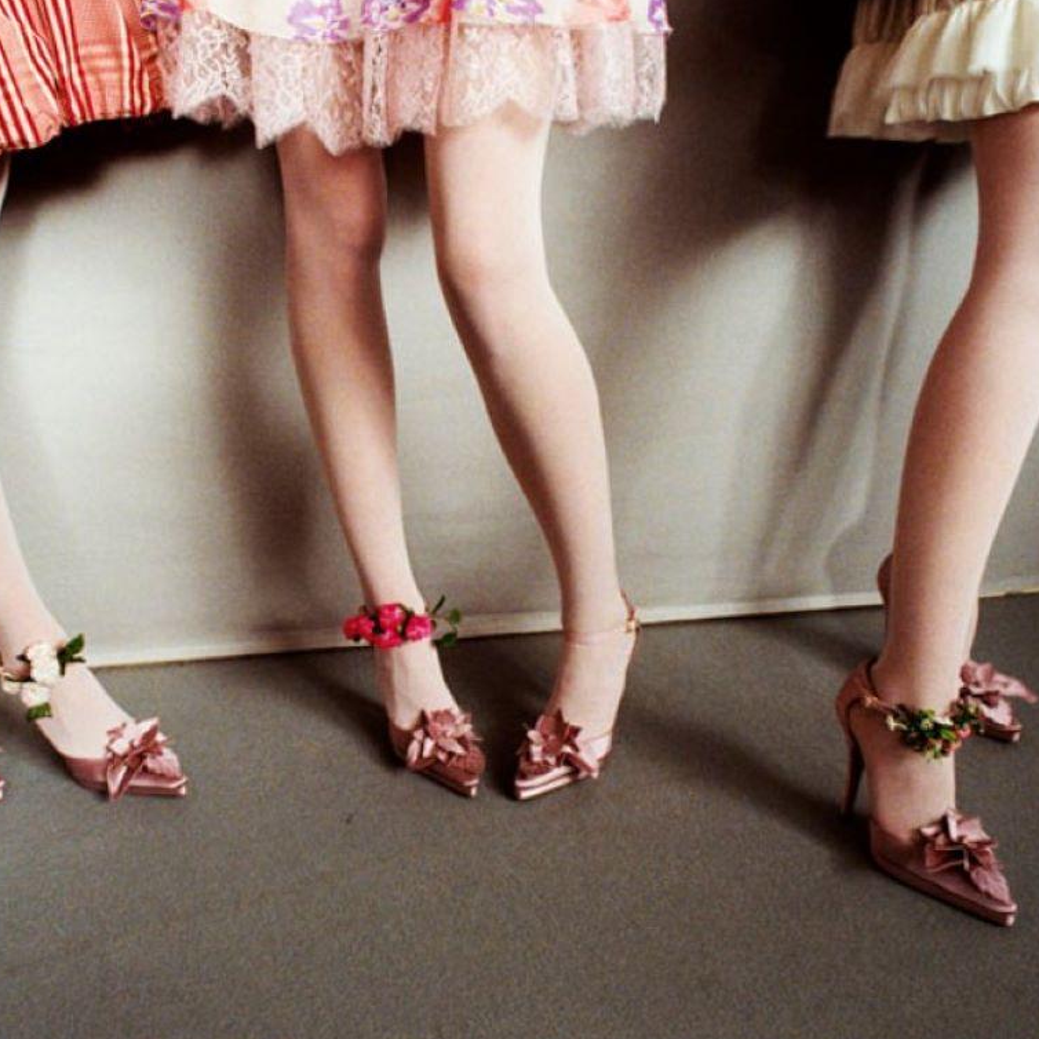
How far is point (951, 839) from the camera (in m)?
0.823
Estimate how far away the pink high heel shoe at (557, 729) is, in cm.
98.3
